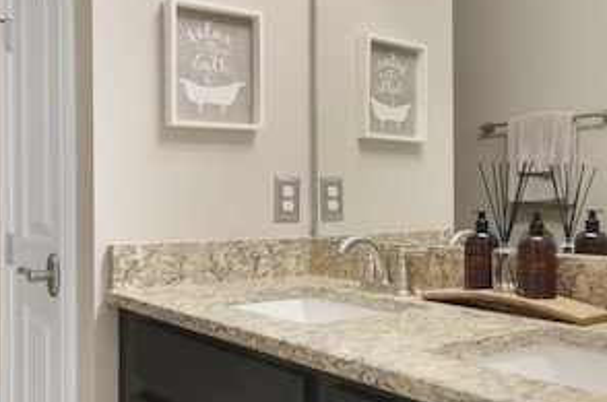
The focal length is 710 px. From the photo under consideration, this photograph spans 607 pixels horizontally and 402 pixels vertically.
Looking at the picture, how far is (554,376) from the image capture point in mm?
1141

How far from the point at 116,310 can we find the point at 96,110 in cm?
47

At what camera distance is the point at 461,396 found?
81cm

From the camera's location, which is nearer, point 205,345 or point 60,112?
point 205,345

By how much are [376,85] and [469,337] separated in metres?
0.93

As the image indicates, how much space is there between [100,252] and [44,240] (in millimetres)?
319

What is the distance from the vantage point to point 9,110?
217 centimetres

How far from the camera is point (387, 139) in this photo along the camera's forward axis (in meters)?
1.90

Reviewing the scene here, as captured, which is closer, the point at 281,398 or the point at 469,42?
the point at 281,398

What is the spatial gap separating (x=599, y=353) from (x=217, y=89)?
3.73 feet

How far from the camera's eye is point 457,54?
167 centimetres

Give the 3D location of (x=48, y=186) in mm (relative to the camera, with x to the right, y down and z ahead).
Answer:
(-663, -39, 1894)

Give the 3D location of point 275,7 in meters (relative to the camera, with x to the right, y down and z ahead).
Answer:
(-0.07, -0.54, 1.95)

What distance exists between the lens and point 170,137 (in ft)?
5.85

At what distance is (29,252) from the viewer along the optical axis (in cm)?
203

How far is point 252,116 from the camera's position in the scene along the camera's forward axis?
1897 millimetres

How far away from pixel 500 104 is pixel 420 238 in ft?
1.33

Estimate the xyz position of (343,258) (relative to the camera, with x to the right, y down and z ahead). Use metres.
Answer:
(0.11, 0.15, 1.90)

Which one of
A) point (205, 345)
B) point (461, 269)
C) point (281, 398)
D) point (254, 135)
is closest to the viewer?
point (281, 398)

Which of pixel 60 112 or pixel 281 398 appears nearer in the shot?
pixel 281 398

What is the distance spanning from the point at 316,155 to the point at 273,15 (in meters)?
0.41

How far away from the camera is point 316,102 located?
2.01m

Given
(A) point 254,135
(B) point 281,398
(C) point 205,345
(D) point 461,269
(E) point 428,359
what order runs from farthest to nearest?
(A) point 254,135
(D) point 461,269
(C) point 205,345
(B) point 281,398
(E) point 428,359
